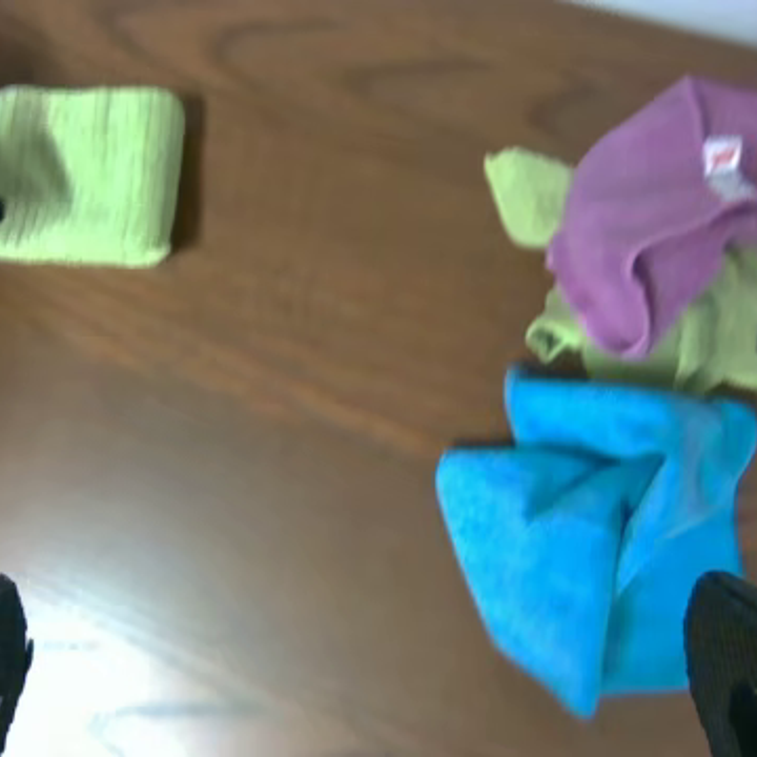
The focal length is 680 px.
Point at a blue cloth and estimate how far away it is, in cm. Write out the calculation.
Pixel: (591, 507)
Opposite edges: (565, 703), (607, 386)
Size in the image = sqrt((607 - 565)^2 + (703 - 386)^2) = 320 px
Real size: about 17.8 cm
Depth = focal length * real size / size in the image = 680 * 17.8 / 320 = 37.8 cm
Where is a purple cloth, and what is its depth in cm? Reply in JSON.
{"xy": [642, 238], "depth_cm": 36.2}
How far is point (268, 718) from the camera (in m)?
0.43
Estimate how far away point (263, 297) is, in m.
0.47
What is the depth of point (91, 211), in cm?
45.3
